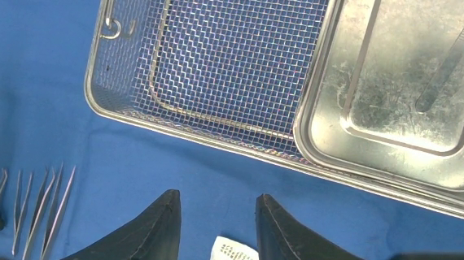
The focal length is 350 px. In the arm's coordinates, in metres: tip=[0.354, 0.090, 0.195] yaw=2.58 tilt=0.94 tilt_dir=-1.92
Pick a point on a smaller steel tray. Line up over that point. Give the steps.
Smaller steel tray: at (439, 77)
Going straight down, the gripper lands at: (273, 184)
Gap right in the picture ≈ 0.134 m
Gap up in the picture ≈ 0.086 m
Picture right, in the arm's axes = (cos(yaw), sin(yaw)) = (cos(2.58), sin(2.58)) = (-0.846, 0.533)
Picture up, in the arm's axes = (-sin(yaw), cos(yaw)) = (-0.533, -0.846)
Move = gap right × picture right + gap up × picture up = 0.134 × (-0.846, 0.533) + 0.086 × (-0.533, -0.846) = (-0.159, -0.001) m
New position = tip + move = (0.354, 0.090) + (-0.159, -0.001) = (0.195, 0.089) m
Length of the move = √((-0.159)² + (-0.001)²) = 0.159 m
Already lined up (within 0.02 m)? 0.159 ≥ 0.02, so no
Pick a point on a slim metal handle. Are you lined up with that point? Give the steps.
Slim metal handle: at (111, 23)
Going straight down, the gripper lands at: (273, 184)
Gap right in the picture ≈ -0.125 m
Gap up in the picture ≈ 0.134 m
Picture right, in the arm's axes = (cos(yaw), sin(yaw)) = (cos(2.58), sin(2.58)) = (-0.846, 0.533)
Picture up, in the arm's axes = (-sin(yaw), cos(yaw)) = (-0.533, -0.846)
Move = gap right × picture right + gap up × picture up = -0.125 × (-0.846, 0.533) + 0.134 × (-0.533, -0.846) = (0.034, -0.180) m
New position = tip + move = (0.354, 0.090) + (0.034, -0.180) = (0.388, -0.090) m
Length of the move = √(0.034² + (-0.180)²) = 0.183 m
Lined up (within 0.02 m)? 0.183 ≥ 0.02, so no
